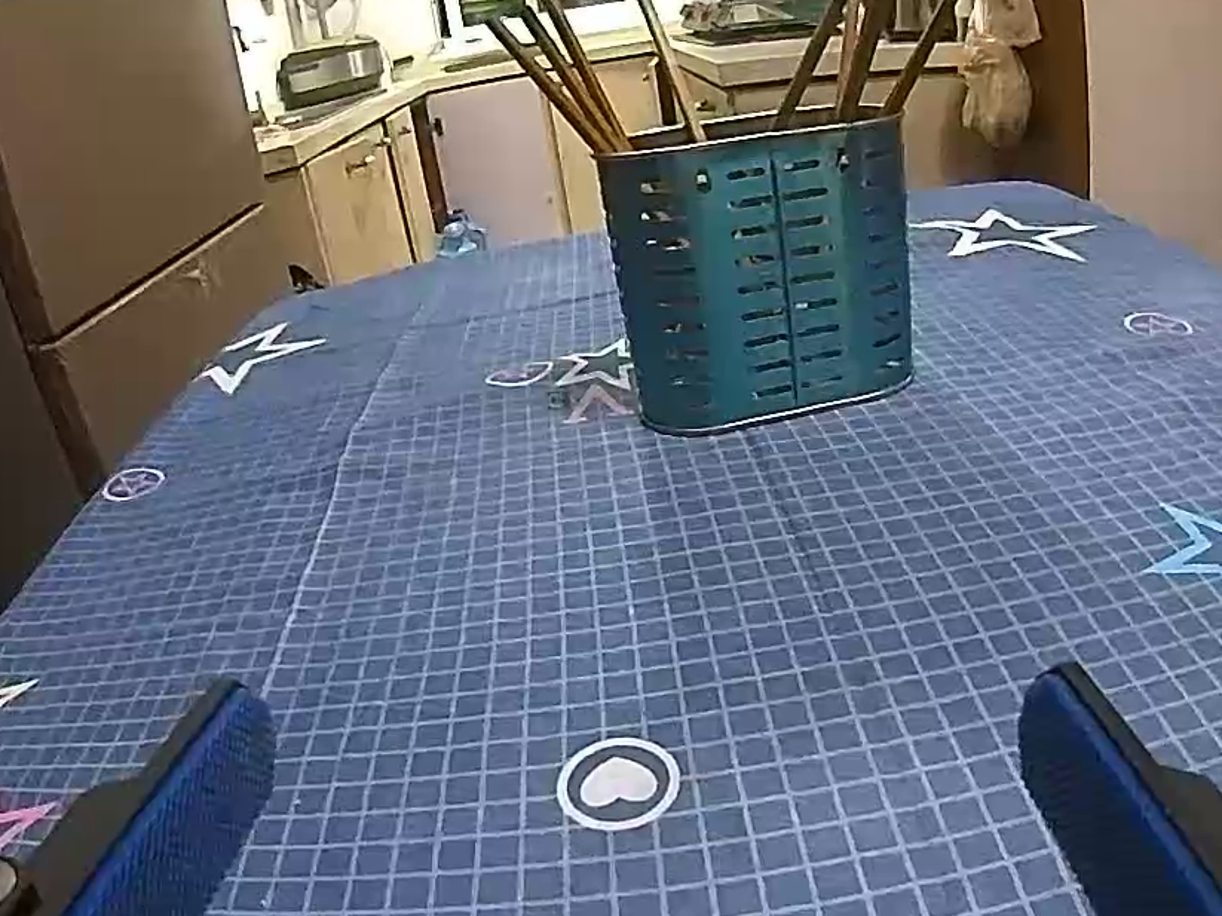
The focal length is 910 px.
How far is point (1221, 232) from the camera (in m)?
1.468
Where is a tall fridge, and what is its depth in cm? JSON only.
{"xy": [12, 262], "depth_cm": 69.9}
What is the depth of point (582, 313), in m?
0.645
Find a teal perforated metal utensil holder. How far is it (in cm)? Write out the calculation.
Pixel: (762, 248)
Edges: (619, 293), (905, 242)
Span in the image = √((905 - 619)² + (293 - 242)²) = 291 px
True span ≈ 14.5 cm
Depth = focal length · true span / span in the image = 910 · 14.5 / 291 = 45.3 cm
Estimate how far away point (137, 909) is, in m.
0.073
